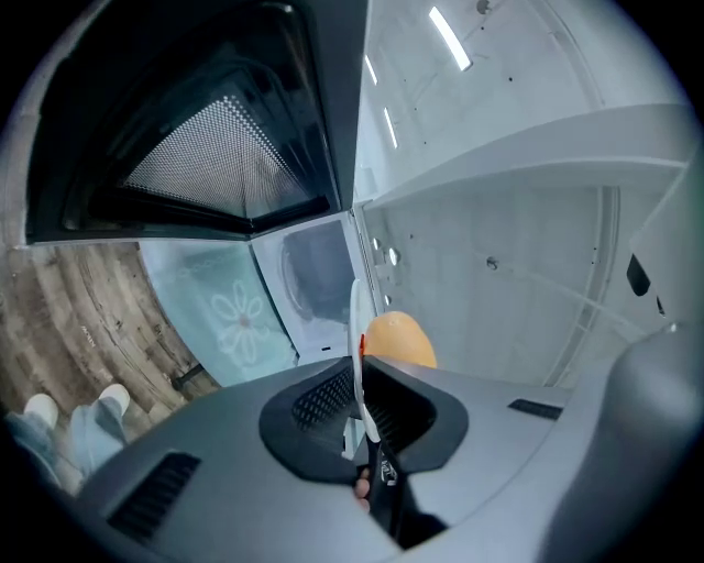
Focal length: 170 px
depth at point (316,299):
41 cm
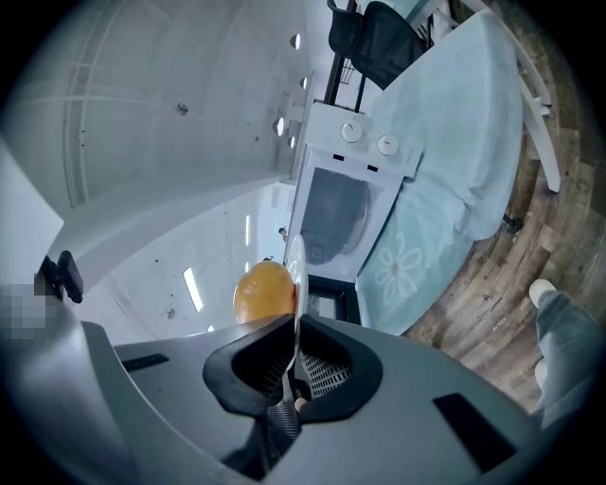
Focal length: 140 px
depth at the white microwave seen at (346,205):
34 cm
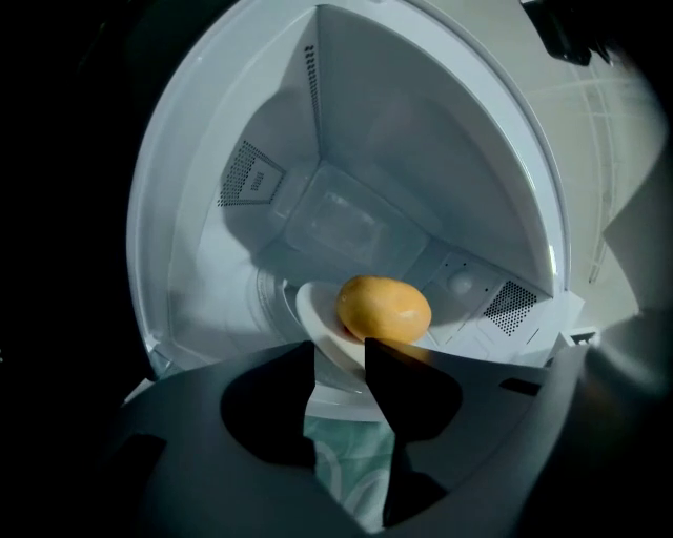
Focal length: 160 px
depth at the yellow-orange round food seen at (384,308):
11 cm
